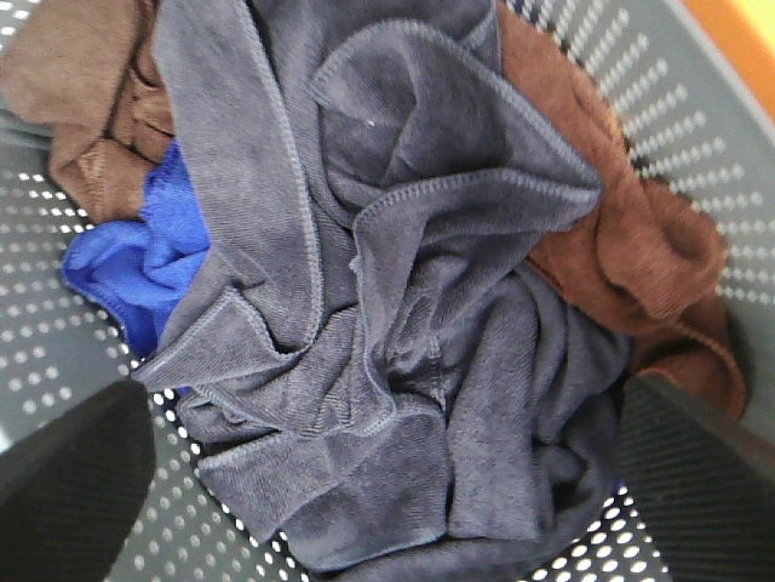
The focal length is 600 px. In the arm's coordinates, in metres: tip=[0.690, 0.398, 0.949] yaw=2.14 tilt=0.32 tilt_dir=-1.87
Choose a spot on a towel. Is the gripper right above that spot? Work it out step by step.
Towel: pixel (400, 329)
Where the gripper would land: (452, 290)
Offset right in the picture ≈ -0.023 m
Offset up in the picture ≈ -0.017 m
Picture right, in the arm's axes = (cos(yaw), sin(yaw)) = (cos(2.14), sin(2.14)) = (-0.539, 0.842)
Picture up, in the arm's axes = (-sin(yaw), cos(yaw)) = (-0.842, -0.539)
Move = offset right · picture right + offset up · picture up = -0.023 · (-0.539, 0.842) + (-0.017) · (-0.842, -0.539) = (0.027, -0.010) m
Target = tip + move = (0.690, 0.398) + (0.027, -0.010) = (0.717, 0.388) m
Distance to move = √(0.027² + (-0.010)²) = 0.029 m
Lined up (within 0.02 m)? 0.029 ≥ 0.02, so no
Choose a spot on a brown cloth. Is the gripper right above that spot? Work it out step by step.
Brown cloth: pixel (606, 229)
Where the gripper would land: (452, 290)
Offset right in the picture ≈ 0.063 m
Offset up in the picture ≈ 0.032 m
Picture right, in the arm's axes = (cos(yaw), sin(yaw)) = (cos(2.14), sin(2.14)) = (-0.539, 0.842)
Picture up, in the arm's axes = (-sin(yaw), cos(yaw)) = (-0.842, -0.539)
Move = offset right · picture right + offset up · picture up = 0.063 · (-0.539, 0.842) + 0.032 · (-0.842, -0.539) = (-0.061, 0.036) m
Target = tip + move = (0.690, 0.398) + (-0.061, 0.036) = (0.629, 0.434) m
Distance to move = √((-0.061)² + 0.036²) = 0.071 m
Lined up (within 0.02 m)? 0.071 ≥ 0.02, so no
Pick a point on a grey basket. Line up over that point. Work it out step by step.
Grey basket: pixel (36, 341)
Where the gripper would land: (452, 290)
Offset right in the picture ≈ -0.169 m
Offset up in the picture ≈ -0.019 m
Picture right, in the arm's axes = (cos(yaw), sin(yaw)) = (cos(2.14), sin(2.14)) = (-0.539, 0.842)
Picture up, in the arm's axes = (-sin(yaw), cos(yaw)) = (-0.842, -0.539)
Move = offset right · picture right + offset up · picture up = -0.169 · (-0.539, 0.842) + (-0.019) · (-0.842, -0.539) = (0.107, -0.132) m
Target = tip + move = (0.690, 0.398) + (0.107, -0.132) = (0.797, 0.266) m
Distance to move = √(0.107² + (-0.132)²) = 0.170 m
Lined up before the move (within 0.02 m)? 0.170 ≥ 0.02, so no
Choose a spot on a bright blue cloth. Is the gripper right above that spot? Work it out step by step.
Bright blue cloth: pixel (135, 266)
Where the gripper would land: (452, 290)
Offset right in the picture ≈ -0.154 m
Offset up in the picture ≈ 0.008 m
Picture right, in the arm's axes = (cos(yaw), sin(yaw)) = (cos(2.14), sin(2.14)) = (-0.539, 0.842)
Picture up, in the arm's axes = (-sin(yaw), cos(yaw)) = (-0.842, -0.539)
Move = offset right · picture right + offset up · picture up = -0.154 · (-0.539, 0.842) + 0.008 · (-0.842, -0.539) = (0.076, -0.134) m
Target = tip + move = (0.690, 0.398) + (0.076, -0.134) = (0.766, 0.264) m
Distance to move = √(0.076² + (-0.134)²) = 0.154 m
Lined up (within 0.02 m)? 0.154 ≥ 0.02, so no
